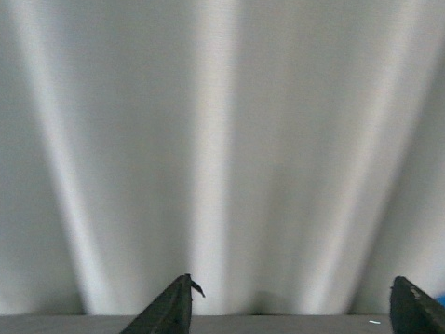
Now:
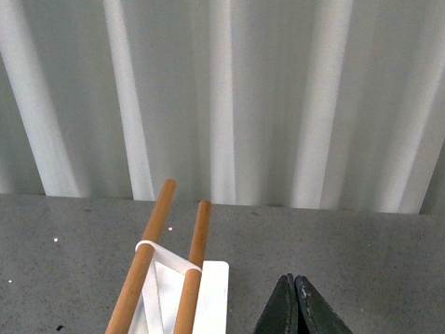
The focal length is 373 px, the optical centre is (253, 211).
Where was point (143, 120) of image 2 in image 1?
out of view
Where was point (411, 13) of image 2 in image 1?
[325, 107]
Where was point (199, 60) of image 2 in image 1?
[36, 151]
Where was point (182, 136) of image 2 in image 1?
[30, 240]
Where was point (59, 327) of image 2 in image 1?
out of view
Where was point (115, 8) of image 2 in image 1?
out of view
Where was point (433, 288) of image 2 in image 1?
out of view
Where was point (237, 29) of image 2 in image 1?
[73, 127]
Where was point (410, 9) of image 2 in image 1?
[324, 103]
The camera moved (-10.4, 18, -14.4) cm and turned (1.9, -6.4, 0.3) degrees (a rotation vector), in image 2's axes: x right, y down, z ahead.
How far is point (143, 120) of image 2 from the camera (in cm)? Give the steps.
Same point in image 1: out of view, so can't triangulate
Depth by eye ≈ 56.7 cm
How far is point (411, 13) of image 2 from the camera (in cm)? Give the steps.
Same point in image 1: (325, 107)
Lens distortion: small
Corrected for the turn = (325, 107) rotated by (-1.9, 6.4, -0.3) degrees = (368, 117)
Parallax in y = 117 − 13 = 104 px
Pixels from centre = 117 − 211 = -94 px
Depth = (focal length × move down − pixels from centre × move ahead) ÷ parallax = (373 × 18 − (-94) × (-14.4)) ÷ 104 = (6714 − 1353.6) ÷ 104 = 5360.4 ÷ 104 = 51.5 cm
